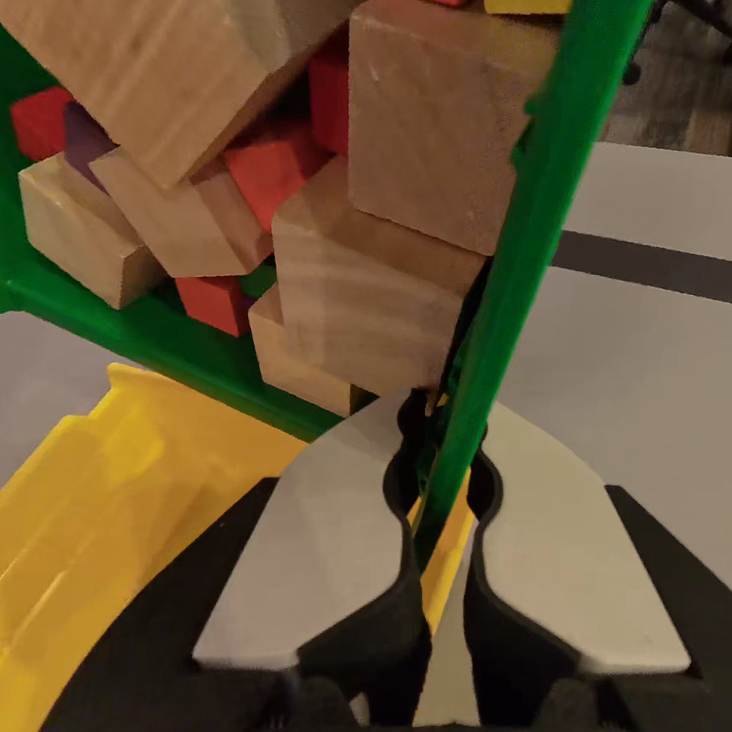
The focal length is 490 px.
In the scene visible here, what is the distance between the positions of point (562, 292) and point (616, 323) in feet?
0.17

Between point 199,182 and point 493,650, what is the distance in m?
0.12

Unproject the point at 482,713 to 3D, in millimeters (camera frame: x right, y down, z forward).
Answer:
(61, 180, 224)

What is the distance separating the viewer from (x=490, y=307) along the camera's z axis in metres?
0.07

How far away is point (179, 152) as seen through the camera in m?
0.12

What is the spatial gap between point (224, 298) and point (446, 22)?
10.5 cm

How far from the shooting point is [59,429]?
10.38 inches

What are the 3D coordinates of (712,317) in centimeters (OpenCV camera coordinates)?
(26.4, -3.7, 33.9)

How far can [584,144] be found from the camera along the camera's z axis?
0.178 ft

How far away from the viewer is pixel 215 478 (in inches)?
13.19

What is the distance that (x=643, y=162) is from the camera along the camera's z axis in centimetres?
46.3

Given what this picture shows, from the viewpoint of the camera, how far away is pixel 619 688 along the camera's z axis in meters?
0.05

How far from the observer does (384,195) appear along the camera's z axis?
0.10 meters

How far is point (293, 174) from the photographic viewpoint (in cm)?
13.2

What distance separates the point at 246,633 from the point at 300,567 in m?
0.01

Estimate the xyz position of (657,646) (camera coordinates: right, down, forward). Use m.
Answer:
(0.039, 0.037, 0.055)
